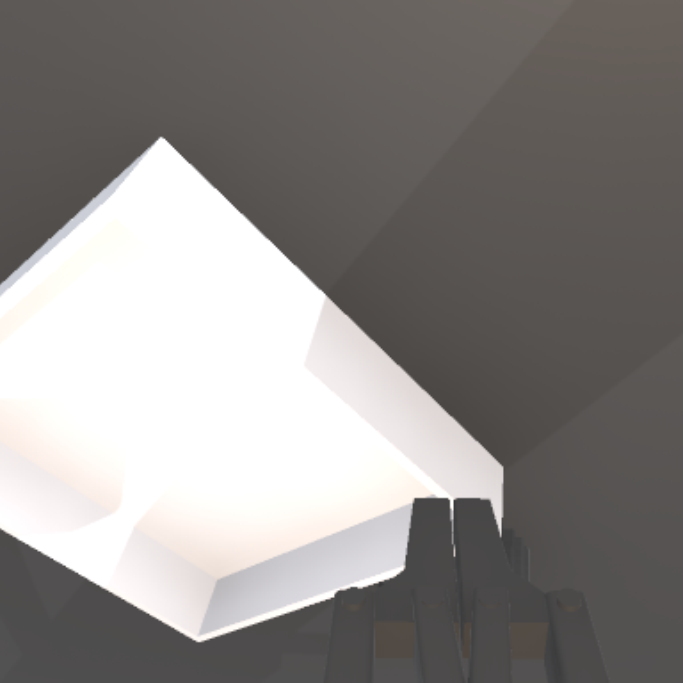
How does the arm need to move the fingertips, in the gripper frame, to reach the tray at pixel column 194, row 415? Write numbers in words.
Left seven centimetres / up zero centimetres / forward four centimetres.

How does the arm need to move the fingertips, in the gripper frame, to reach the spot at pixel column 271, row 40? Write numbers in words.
Left four centimetres / up ten centimetres / forward one centimetre.

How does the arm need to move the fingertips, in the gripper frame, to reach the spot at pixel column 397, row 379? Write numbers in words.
Left one centimetre / up two centimetres / forward three centimetres.

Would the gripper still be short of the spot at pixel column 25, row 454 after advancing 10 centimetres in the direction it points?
No.

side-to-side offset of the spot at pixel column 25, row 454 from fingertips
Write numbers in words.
Left thirteen centimetres.

